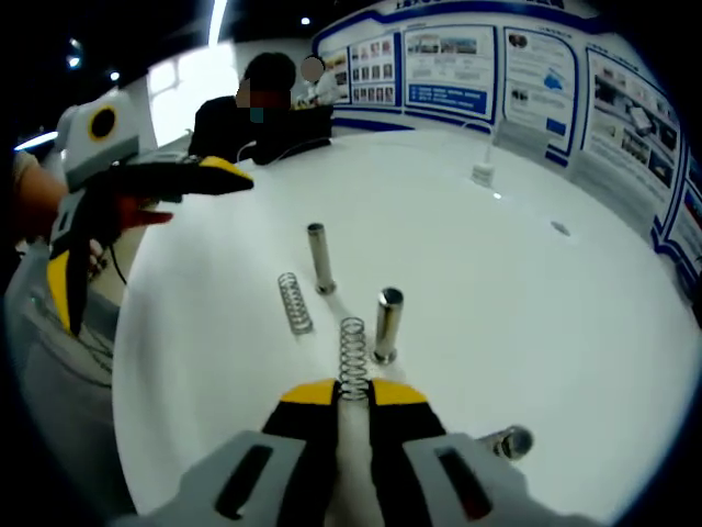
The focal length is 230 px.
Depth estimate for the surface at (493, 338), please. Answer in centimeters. Around 14.1 centimeters
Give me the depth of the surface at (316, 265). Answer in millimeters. Around 164 millimeters
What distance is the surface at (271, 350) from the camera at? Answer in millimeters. Around 144 millimeters
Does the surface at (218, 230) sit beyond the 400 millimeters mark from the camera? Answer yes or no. No
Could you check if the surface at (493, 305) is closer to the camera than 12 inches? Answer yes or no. Yes
